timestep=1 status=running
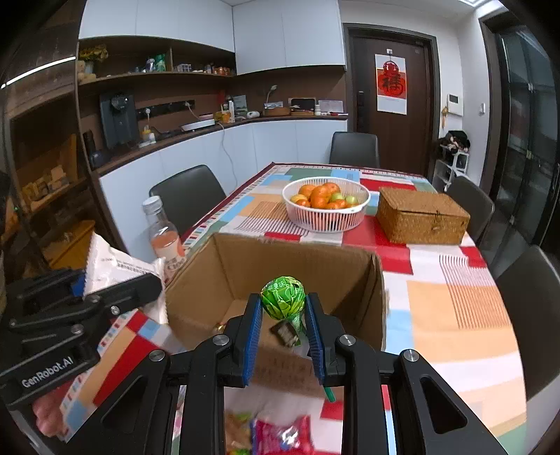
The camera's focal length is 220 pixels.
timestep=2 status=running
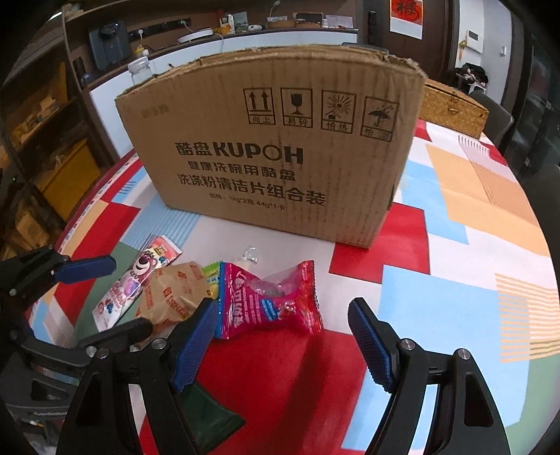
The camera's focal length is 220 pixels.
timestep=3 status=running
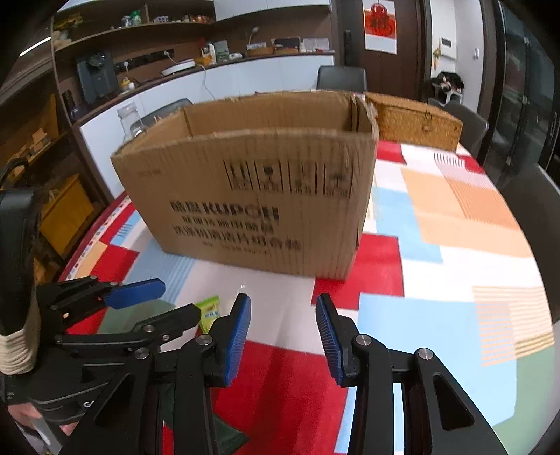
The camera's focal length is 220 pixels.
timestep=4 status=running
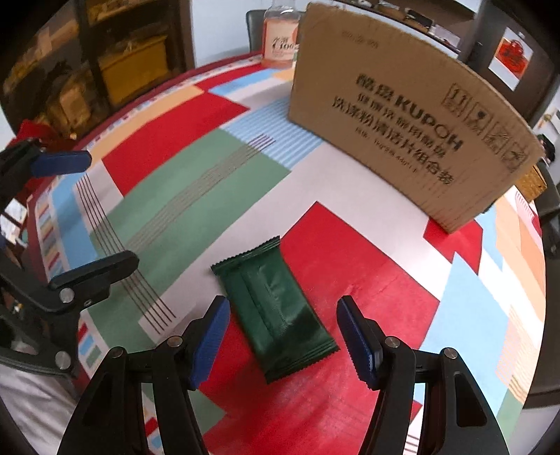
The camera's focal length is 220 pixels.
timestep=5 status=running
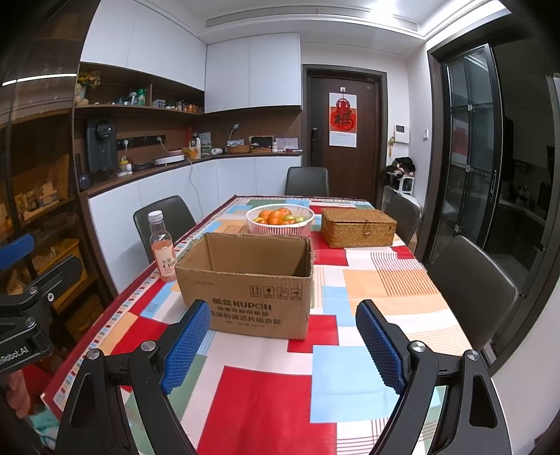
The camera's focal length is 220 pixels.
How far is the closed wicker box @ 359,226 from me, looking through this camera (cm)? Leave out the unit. 69.0
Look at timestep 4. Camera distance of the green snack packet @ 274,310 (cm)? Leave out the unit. 13.6
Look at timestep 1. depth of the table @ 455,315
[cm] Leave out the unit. 29.9
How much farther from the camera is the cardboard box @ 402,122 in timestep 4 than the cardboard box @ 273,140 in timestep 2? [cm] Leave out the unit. 2.2
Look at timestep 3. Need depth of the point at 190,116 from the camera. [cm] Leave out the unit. 24.5
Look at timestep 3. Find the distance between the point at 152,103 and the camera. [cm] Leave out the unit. 84.3
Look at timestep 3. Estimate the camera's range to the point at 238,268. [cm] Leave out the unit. 23.7
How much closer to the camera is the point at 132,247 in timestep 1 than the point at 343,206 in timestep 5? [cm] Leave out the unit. 29.1
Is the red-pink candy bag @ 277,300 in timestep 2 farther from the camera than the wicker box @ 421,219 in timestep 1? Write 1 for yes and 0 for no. 0
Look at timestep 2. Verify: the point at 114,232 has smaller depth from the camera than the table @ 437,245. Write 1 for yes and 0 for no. 0
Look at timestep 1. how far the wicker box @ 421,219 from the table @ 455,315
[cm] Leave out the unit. 24.8
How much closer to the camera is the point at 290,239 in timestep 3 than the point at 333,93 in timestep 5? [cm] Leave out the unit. 189.1
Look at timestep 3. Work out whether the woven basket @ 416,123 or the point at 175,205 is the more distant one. woven basket @ 416,123
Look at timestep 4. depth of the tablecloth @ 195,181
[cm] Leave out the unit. 18.5
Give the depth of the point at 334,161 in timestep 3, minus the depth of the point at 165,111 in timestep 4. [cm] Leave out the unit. -11.8
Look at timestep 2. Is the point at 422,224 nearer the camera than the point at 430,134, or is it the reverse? point at 422,224
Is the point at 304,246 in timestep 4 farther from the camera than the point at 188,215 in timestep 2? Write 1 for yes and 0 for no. 0
